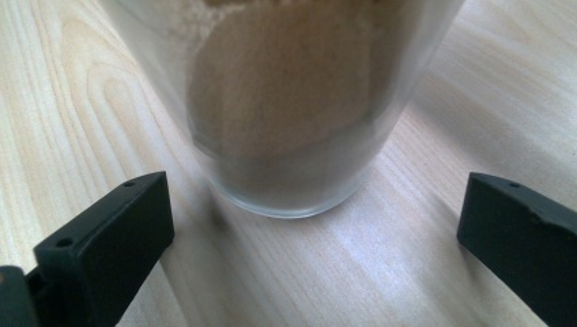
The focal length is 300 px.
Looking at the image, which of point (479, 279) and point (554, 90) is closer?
point (479, 279)

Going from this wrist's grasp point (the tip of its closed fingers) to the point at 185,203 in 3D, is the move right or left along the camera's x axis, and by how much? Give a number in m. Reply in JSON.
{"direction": "left", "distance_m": 0.055}

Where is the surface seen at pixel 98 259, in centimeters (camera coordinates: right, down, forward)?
(-3.9, 2.0, 6.1)

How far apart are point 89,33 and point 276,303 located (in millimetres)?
199

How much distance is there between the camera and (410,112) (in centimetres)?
15.3

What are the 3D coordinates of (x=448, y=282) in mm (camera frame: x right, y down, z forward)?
(62, 46, 114)

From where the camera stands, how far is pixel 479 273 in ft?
0.38

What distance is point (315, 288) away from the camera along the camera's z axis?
11.4 cm

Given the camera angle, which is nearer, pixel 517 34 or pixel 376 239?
pixel 376 239

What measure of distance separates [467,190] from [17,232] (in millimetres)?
178

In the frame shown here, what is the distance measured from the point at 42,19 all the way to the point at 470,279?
0.931 ft

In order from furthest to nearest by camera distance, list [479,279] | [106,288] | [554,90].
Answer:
[554,90] > [479,279] > [106,288]

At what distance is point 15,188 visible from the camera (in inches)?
5.44

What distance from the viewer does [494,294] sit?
4.39 inches

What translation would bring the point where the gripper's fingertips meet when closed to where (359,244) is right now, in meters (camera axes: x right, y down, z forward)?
(0.021, 0.027, 0.009)

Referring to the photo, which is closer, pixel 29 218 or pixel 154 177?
pixel 154 177

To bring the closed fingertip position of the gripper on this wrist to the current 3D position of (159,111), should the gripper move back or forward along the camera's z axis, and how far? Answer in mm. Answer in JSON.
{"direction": "forward", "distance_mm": 46}

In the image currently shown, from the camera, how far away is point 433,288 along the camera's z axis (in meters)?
0.11

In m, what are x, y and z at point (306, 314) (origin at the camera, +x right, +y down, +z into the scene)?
(0.007, 0.056, 0.110)

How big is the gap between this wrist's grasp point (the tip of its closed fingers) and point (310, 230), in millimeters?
25

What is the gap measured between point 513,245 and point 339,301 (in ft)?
0.20

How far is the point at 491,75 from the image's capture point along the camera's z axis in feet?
0.54

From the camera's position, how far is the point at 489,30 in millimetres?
180

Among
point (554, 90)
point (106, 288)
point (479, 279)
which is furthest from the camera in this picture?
point (554, 90)

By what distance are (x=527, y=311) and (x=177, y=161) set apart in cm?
14.8

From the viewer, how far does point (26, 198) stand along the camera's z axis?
0.446ft

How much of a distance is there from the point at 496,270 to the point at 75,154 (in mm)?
178
